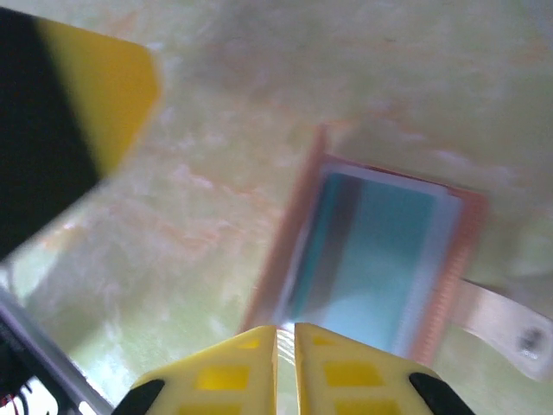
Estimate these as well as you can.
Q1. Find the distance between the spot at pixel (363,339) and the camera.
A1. about 174 millimetres

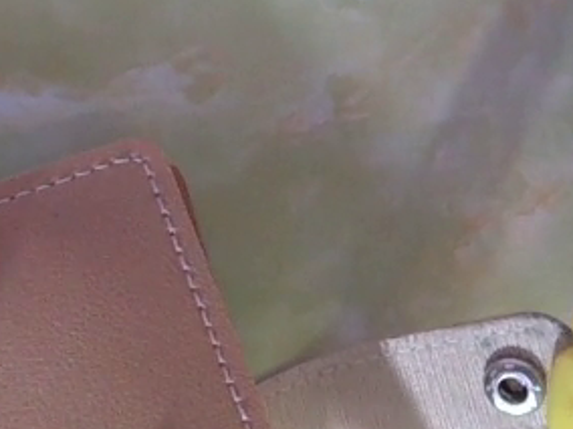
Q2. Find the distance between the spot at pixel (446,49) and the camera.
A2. about 161 millimetres

